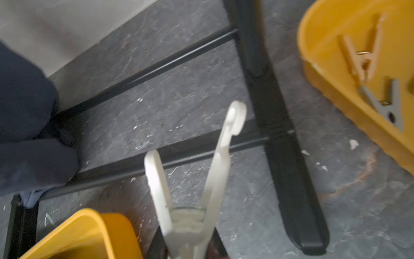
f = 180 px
how far past the white clothespin at (188,229) is the rack at (280,169), depth-wise Roughly 0.144 m farther from the camera.
How far does the small yellow tray at (406,157) lie from the point of view of this shot? It's roughly 0.175 m from the lens.
Please report the distance between the lens and point (214,76). I'd estimate 0.305 m.
point (136,116) vs point (396,91), which is further away Probably point (136,116).
How far apart, point to point, are the white clothespin at (188,229) and the small yellow tray at (406,157)? ~0.207 m
